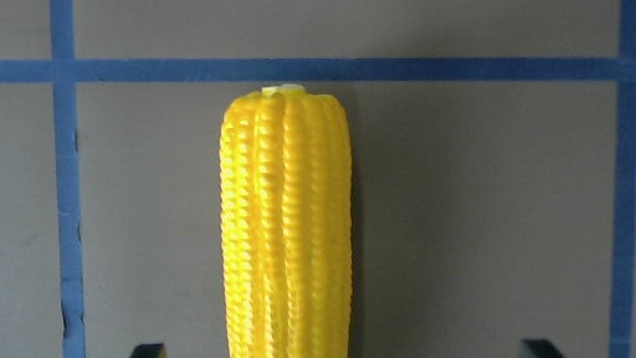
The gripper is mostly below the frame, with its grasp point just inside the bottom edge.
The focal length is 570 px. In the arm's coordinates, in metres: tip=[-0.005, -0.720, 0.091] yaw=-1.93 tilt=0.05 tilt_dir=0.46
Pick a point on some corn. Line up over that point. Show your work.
Corn: at (285, 143)
Spot straight below the gripper: (332, 294)
Error right in the picture: about -0.017 m
Error up in the picture: about 0.056 m
Picture right, in the arm's axes = (cos(yaw), sin(yaw)) = (cos(-1.93), sin(-1.93)) = (-0.352, -0.936)
Picture up, in the arm's axes = (-sin(yaw), cos(yaw)) = (0.936, -0.352)
Move = error right * picture right + error up * picture up = -0.017 * (-0.352, -0.936) + 0.056 * (0.936, -0.352) = (0.058, -0.004) m
New position = tip + move = (-0.005, -0.720) + (0.058, -0.004) = (0.053, -0.724) m
Distance to move = sqrt(0.058^2 + (-0.004)^2) = 0.058 m
Lined up already (within 0.02 m)? 0.058 >= 0.02, so no
